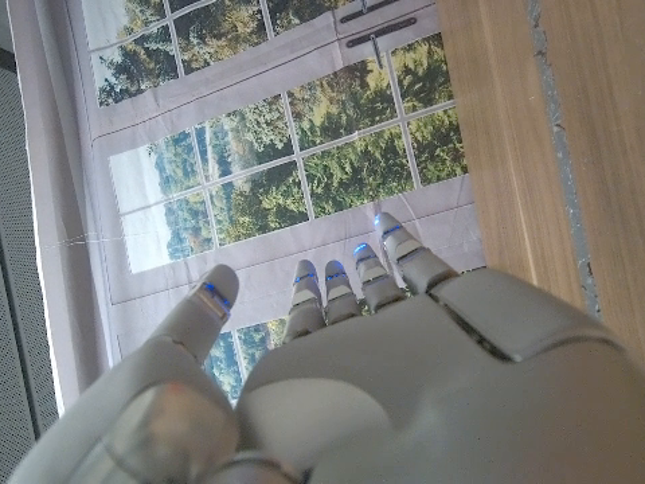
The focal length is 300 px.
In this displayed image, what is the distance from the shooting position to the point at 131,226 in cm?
64.9

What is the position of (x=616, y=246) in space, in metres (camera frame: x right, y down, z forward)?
(0.212, 0.003, 0.209)

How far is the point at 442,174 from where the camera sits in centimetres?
52.7

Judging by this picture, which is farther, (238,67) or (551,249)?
(238,67)

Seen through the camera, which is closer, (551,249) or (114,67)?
(551,249)

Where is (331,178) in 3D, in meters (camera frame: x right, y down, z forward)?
(0.018, -0.109, 0.566)

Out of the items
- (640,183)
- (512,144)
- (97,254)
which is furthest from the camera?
(97,254)

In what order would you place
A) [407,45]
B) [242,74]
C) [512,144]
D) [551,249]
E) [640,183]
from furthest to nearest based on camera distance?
[242,74] > [407,45] > [512,144] > [551,249] > [640,183]

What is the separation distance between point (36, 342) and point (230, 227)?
1.128 meters

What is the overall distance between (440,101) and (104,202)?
0.705 metres

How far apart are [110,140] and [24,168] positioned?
0.990m

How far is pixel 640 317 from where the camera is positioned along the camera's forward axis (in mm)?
198

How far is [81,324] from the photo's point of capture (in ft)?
2.126

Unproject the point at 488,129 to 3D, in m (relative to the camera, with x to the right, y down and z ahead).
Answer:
(0.223, -0.138, 0.398)

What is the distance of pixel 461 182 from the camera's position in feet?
1.706

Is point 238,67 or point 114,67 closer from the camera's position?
point 238,67

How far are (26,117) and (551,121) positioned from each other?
96.2 centimetres

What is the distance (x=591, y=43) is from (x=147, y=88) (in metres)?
0.737

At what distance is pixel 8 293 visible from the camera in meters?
1.142

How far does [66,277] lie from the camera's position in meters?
0.649

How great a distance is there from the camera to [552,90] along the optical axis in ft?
0.823

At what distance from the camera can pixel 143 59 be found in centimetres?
66.1

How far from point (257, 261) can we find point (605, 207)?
50.6 centimetres
